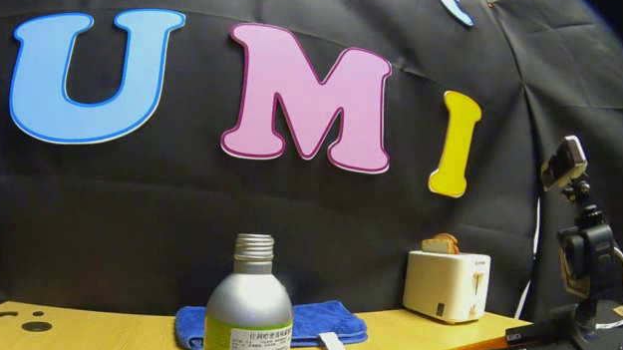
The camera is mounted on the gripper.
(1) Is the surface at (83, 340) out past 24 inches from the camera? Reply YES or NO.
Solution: NO
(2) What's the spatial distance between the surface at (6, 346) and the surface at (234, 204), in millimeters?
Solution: Looks like 470 millimeters.
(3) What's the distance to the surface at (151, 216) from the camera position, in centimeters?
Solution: 50.7 centimeters.
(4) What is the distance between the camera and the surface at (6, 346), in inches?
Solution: About 8.2 inches.
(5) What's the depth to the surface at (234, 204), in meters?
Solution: Approximately 0.568 meters.
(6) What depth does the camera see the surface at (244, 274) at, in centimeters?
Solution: I'd estimate 21.1 centimeters.
